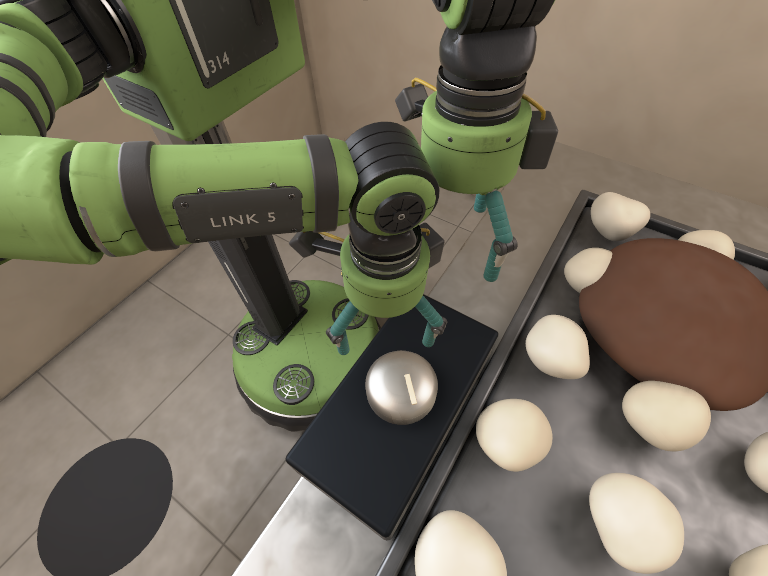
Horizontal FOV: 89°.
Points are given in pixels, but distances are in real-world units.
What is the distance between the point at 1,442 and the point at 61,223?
187.3 cm

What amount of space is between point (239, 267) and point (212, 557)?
0.932m

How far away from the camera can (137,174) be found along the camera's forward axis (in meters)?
0.216

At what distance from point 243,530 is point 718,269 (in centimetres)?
144.6

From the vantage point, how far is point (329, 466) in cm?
55.2

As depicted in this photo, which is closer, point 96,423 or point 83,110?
point 83,110

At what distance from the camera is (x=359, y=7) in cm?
175.9

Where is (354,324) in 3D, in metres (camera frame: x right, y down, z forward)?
(-0.108, 0.134, 1.435)

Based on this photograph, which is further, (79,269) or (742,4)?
(79,269)

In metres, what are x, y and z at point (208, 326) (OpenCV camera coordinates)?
(-0.774, 0.170, 1.723)

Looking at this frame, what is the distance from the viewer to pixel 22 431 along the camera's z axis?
147.7 cm

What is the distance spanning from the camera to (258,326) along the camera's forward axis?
138.5 centimetres

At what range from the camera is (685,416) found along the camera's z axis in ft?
1.824

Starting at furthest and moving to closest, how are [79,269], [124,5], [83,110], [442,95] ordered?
[79,269], [83,110], [124,5], [442,95]

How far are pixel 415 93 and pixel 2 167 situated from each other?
0.305 meters

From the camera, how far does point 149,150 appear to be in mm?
226

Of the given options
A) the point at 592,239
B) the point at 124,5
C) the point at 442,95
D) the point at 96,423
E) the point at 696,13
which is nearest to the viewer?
the point at 442,95

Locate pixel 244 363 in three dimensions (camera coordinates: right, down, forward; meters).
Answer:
(-0.485, 0.262, 1.358)

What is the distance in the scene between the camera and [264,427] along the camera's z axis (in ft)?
4.800

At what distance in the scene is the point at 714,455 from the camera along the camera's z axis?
0.607 m

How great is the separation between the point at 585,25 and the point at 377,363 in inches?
57.10

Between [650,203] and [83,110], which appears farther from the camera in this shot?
[83,110]

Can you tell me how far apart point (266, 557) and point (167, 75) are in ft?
2.214
